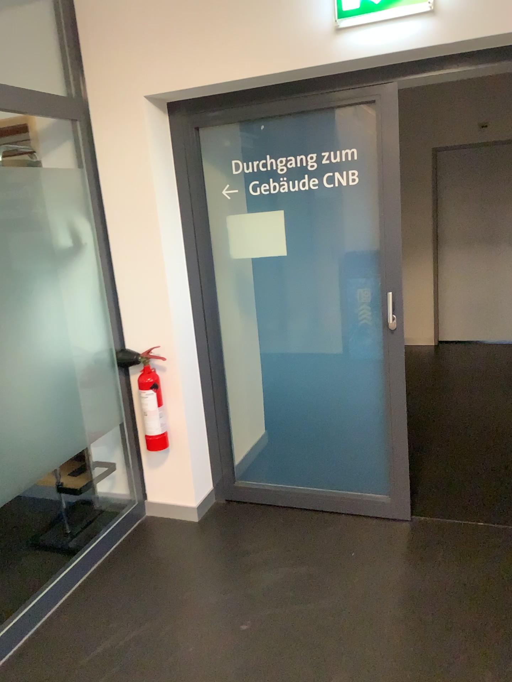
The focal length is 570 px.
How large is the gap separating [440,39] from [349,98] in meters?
0.44

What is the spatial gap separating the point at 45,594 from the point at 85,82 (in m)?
2.22

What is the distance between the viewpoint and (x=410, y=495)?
3025 mm

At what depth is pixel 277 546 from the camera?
2662mm

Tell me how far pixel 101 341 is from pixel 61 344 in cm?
32

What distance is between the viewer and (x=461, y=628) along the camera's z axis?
6.71 ft

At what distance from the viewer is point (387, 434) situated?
271 centimetres

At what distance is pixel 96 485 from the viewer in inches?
124

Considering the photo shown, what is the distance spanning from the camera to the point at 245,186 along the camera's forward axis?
2666 mm

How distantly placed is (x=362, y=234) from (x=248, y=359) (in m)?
1.26

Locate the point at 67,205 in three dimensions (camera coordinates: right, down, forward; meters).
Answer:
(-0.89, -0.61, 2.69)

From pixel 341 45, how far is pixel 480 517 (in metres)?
2.22

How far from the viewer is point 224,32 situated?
7.53 ft

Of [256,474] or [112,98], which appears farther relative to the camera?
[256,474]

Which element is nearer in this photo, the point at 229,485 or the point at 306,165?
the point at 306,165

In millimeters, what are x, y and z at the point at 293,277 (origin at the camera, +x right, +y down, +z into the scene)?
(184, -269, 2719)

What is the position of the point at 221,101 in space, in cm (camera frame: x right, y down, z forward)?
(-15, -104, 255)

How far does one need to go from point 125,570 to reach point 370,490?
4.11 feet

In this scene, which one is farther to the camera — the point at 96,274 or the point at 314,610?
the point at 96,274

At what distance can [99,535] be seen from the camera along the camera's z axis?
8.96 feet

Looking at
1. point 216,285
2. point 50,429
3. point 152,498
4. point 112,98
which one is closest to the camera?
point 50,429

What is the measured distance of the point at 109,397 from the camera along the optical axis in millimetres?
2936

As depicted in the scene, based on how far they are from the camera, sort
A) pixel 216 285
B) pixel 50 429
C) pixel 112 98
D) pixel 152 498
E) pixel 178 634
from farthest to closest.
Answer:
pixel 216 285
pixel 152 498
pixel 112 98
pixel 50 429
pixel 178 634
